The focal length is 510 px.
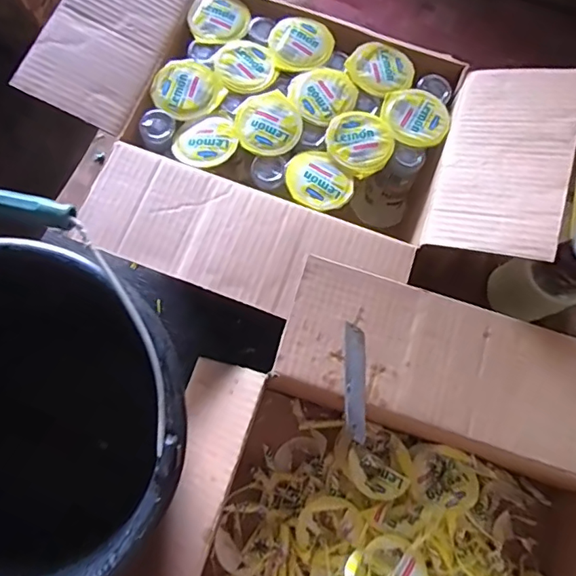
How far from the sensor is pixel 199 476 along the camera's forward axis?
1.531 ft

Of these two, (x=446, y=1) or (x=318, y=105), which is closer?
(x=318, y=105)

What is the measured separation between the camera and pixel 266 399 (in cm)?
58.8

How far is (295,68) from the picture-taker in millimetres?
570

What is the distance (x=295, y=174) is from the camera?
1.755 feet

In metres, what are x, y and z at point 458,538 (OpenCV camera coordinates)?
(0.162, 0.238, 0.519)

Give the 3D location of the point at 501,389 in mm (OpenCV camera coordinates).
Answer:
(191, 90, 480)

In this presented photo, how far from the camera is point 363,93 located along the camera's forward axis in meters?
0.570

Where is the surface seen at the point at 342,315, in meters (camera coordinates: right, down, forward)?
(0.050, 0.025, 0.484)

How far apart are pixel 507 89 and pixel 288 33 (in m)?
0.254

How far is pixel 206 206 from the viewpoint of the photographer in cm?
50.5

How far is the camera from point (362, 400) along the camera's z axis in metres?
0.468

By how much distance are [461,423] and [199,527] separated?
244 millimetres

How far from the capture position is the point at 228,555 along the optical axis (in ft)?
1.691

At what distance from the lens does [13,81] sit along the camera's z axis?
0.485m

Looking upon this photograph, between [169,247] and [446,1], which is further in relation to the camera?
[446,1]

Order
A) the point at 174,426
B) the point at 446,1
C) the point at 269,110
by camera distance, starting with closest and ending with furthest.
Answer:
the point at 174,426, the point at 269,110, the point at 446,1

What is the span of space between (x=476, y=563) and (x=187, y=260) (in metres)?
0.399

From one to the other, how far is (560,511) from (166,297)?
484mm

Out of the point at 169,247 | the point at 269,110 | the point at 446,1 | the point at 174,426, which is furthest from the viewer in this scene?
the point at 446,1

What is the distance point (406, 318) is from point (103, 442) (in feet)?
1.219

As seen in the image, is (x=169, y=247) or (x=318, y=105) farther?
(x=318, y=105)

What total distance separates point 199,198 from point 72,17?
24.7cm
